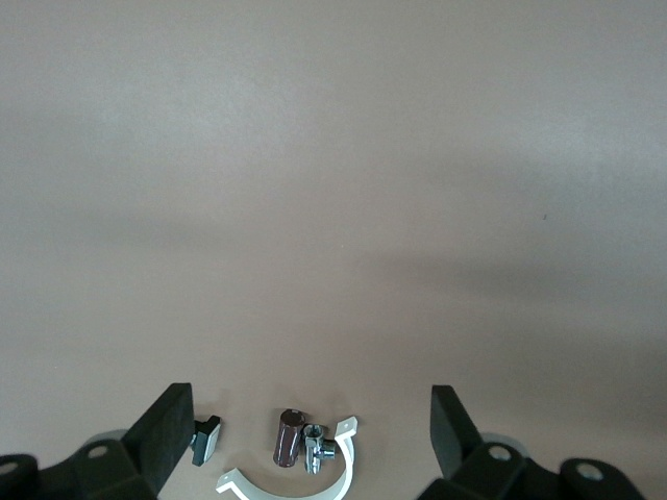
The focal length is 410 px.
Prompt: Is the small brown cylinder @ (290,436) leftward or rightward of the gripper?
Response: left

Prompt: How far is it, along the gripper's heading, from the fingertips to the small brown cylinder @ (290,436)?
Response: 28.5 centimeters

